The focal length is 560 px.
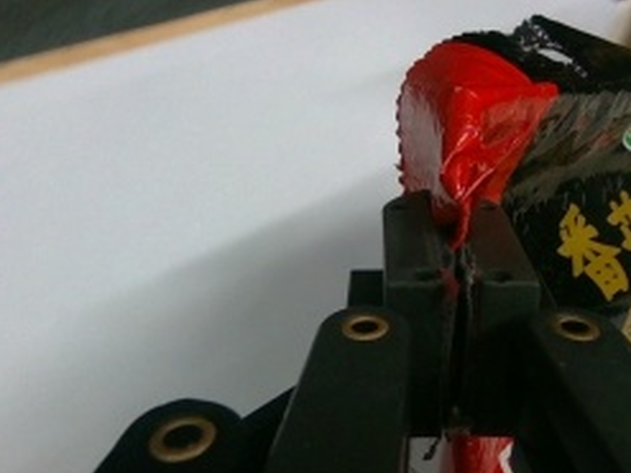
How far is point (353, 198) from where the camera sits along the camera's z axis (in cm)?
27.4

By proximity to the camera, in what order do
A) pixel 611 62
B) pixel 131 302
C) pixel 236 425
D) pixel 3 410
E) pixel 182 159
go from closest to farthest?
pixel 236 425
pixel 611 62
pixel 3 410
pixel 131 302
pixel 182 159

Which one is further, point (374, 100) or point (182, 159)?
point (374, 100)

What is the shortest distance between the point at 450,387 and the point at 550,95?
0.178 ft

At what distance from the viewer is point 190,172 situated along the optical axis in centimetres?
27.5

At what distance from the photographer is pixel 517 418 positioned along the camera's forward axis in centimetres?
7.8

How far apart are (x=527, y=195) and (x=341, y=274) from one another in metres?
0.143

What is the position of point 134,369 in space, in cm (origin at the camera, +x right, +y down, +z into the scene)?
(-6.6, 4.9, 21.7)

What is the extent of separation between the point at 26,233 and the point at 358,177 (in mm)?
149

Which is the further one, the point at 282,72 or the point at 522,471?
the point at 282,72

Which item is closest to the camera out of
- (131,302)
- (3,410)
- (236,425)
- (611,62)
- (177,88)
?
(236,425)

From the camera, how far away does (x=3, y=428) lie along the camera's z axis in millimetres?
202

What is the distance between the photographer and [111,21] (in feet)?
4.441

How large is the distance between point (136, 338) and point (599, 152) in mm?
180

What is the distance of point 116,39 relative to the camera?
1.117ft

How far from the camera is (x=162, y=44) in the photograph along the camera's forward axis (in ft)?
1.073

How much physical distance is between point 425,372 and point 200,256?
18.0cm

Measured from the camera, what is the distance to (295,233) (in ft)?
0.849

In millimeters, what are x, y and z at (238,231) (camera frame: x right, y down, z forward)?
(-34, -3, 257)

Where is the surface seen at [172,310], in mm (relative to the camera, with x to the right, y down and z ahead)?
(-56, 29, 232)

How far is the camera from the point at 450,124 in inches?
3.62

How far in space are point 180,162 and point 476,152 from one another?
20.7cm

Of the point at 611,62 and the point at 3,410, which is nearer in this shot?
the point at 611,62
